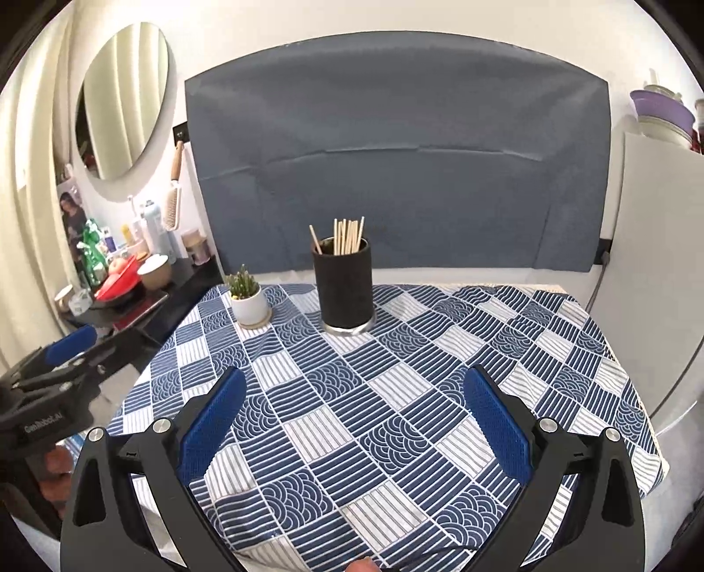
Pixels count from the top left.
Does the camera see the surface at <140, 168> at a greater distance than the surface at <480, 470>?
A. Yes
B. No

A

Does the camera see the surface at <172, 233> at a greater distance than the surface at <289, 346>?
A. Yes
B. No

A

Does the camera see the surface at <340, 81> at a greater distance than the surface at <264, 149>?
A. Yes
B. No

B

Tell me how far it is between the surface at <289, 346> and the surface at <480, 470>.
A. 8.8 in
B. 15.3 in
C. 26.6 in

B

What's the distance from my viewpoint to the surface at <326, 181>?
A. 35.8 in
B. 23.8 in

B

